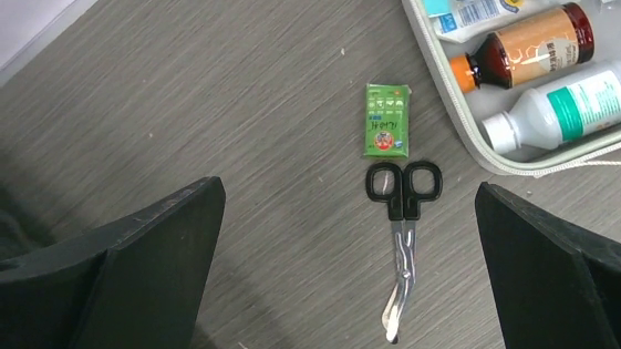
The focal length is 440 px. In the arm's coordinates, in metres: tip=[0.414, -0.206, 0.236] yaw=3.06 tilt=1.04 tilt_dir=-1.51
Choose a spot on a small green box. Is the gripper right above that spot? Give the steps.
Small green box: at (387, 101)
Where the gripper would land: (409, 197)
Gap right in the picture ≈ -0.015 m
Gap up in the picture ≈ 0.075 m
Picture right, in the arm's axes = (cos(yaw), sin(yaw)) = (cos(3.06), sin(3.06)) = (-0.997, 0.082)
Picture up, in the arm's axes = (-sin(yaw), cos(yaw)) = (-0.082, -0.997)
Move = gap right × picture right + gap up × picture up = -0.015 × (-0.997, 0.082) + 0.075 × (-0.082, -0.997) = (0.009, -0.076) m
Target = tip + move = (0.414, -0.206) + (0.009, -0.076) = (0.423, -0.282) m
Length of the move = √(0.009² + (-0.076)²) = 0.077 m
Lined up (within 0.02 m)? 0.077 ≥ 0.02, so no
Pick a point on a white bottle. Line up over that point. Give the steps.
White bottle: at (599, 98)
Where the gripper would land: (409, 197)
Gap right in the picture ≈ 0.130 m
Gap up in the picture ≈ 0.065 m
Picture right, in the arm's axes = (cos(yaw), sin(yaw)) = (cos(3.06), sin(3.06)) = (-0.997, 0.082)
Picture up, in the arm's axes = (-sin(yaw), cos(yaw)) = (-0.082, -0.997)
Move = gap right × picture right + gap up × picture up = 0.130 × (-0.997, 0.082) + 0.065 × (-0.082, -0.997) = (-0.135, -0.054) m
Target = tip + move = (0.414, -0.206) + (-0.135, -0.054) = (0.279, -0.260) m
Length of the move = √((-0.135)² + (-0.054)²) = 0.145 m
Lined up already (within 0.02 m)? 0.145 ≥ 0.02, so no
